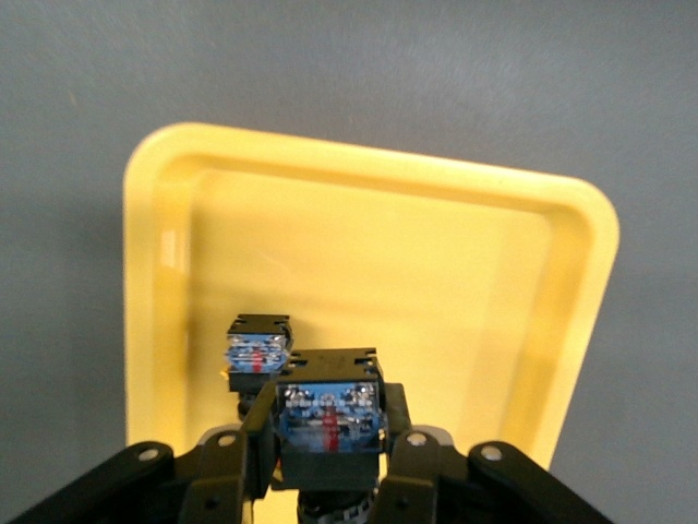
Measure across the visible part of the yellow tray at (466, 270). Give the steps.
Actual size ≈ 26.5 cm
Opposite edges: (126, 285), (599, 304)
Size in pixels = √((599 - 126)² + (304 - 285)²) = 473 px
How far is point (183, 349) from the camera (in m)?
0.265
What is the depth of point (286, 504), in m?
0.307
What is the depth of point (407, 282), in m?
0.263
